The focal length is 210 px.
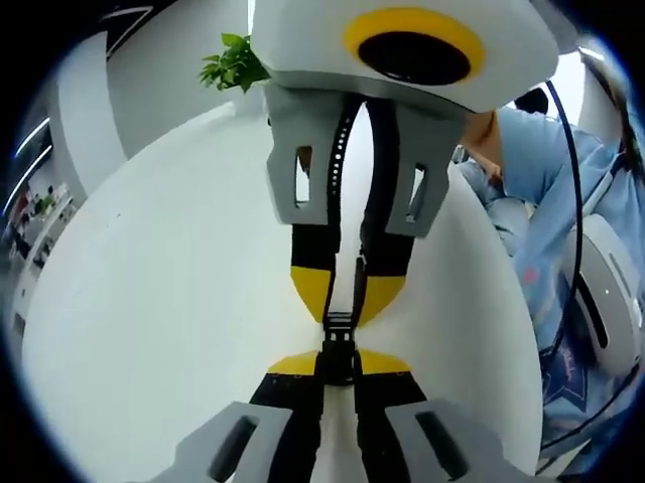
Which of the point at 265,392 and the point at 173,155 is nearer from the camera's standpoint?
the point at 265,392

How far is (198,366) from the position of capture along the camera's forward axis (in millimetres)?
111

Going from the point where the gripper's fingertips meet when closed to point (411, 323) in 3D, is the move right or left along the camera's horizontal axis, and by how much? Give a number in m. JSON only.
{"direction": "right", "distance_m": 0.058}

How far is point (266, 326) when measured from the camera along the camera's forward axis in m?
0.135

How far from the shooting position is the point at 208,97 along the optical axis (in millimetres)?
1013

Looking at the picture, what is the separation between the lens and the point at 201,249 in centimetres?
18.2

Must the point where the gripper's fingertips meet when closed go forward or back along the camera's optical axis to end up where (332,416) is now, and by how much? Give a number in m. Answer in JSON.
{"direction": "back", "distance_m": 0.027}

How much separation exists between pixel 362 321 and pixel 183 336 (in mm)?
132

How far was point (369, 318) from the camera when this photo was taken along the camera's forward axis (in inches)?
4.66

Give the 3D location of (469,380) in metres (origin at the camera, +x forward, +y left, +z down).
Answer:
(0.103, -0.093, 0.085)

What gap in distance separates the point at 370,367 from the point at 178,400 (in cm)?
13.3

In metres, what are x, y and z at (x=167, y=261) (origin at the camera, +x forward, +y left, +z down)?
(0.172, 0.169, 0.007)

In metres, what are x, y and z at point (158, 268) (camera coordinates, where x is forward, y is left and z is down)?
(0.165, 0.178, 0.014)

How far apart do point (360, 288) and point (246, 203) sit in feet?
0.583

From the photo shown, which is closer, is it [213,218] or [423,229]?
[423,229]

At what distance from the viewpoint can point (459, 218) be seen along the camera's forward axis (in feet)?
0.682

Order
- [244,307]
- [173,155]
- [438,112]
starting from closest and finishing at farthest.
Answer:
[438,112]
[244,307]
[173,155]

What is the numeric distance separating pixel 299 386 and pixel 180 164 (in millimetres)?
480

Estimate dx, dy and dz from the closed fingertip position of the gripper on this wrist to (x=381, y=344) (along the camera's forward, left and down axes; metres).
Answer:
(0.002, -0.035, 0.008)

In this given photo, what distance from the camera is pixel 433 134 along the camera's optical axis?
0.211 feet

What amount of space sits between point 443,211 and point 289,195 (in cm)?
19.8

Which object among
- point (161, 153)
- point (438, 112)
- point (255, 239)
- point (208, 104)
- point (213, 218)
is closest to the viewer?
point (438, 112)

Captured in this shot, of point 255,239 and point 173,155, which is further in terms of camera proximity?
point 173,155

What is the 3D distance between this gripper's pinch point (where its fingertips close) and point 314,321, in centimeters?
1.7

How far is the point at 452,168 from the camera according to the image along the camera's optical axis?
11.56 inches

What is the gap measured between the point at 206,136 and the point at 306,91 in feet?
2.037

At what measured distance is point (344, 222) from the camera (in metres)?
0.201
